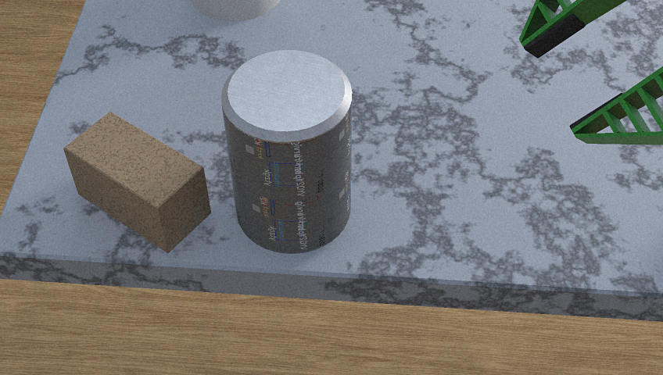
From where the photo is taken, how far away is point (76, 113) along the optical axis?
0.67 m

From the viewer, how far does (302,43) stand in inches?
28.35

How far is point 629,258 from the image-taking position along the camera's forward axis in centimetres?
58.7

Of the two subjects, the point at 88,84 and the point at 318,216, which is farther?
the point at 88,84

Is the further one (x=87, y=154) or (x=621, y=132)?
(x=87, y=154)

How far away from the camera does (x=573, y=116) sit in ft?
2.19

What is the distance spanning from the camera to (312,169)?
20.85 inches

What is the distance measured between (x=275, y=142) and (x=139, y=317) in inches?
46.86

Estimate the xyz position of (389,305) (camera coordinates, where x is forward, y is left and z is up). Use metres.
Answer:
(1.646, -0.102, -0.206)

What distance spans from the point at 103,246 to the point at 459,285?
0.23m

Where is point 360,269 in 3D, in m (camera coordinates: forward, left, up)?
(0.583, -0.018, -0.051)

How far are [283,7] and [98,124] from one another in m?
0.21

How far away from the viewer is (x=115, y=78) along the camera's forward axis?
696 millimetres

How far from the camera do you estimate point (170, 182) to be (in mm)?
569

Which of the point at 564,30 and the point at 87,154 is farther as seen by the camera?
the point at 87,154

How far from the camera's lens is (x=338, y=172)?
0.55 m

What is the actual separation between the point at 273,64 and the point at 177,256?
0.457 ft
